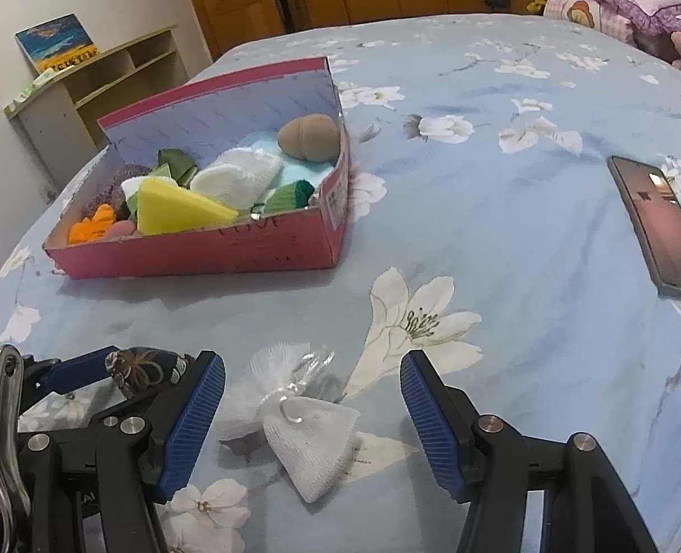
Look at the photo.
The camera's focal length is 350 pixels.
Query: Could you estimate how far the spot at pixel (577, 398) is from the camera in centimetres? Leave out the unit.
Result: 12.9
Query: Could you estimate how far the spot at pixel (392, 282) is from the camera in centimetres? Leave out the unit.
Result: 19.7
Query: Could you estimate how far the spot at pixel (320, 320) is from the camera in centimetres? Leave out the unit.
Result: 19.2
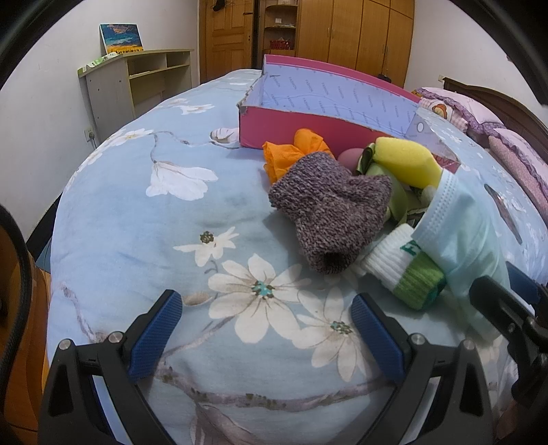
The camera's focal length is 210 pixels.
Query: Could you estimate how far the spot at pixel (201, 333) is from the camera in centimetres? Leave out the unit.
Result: 8.9
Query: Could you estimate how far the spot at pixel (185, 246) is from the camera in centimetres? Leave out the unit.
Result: 12.5
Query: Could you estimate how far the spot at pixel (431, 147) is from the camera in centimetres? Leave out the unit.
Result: 23.0
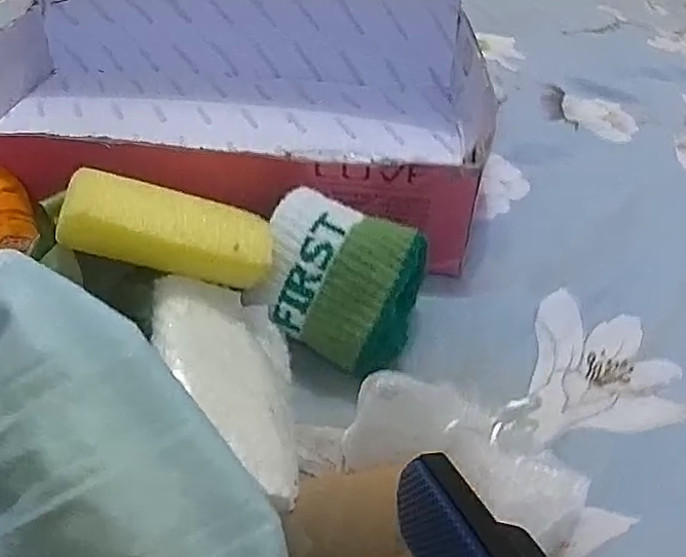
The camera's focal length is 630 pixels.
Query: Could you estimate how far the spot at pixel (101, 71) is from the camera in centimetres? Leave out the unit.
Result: 39.2
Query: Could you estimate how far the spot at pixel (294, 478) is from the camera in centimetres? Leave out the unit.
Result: 16.4
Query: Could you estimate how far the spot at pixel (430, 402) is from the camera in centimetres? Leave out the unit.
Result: 17.7
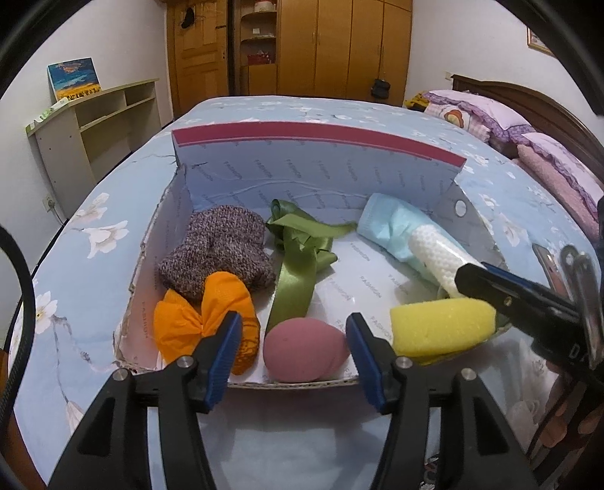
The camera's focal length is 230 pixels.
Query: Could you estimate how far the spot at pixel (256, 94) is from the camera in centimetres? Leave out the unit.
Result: 227.3
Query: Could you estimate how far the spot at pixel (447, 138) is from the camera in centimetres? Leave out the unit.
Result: 64.3
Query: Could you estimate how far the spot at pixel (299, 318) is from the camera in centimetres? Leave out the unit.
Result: 12.1
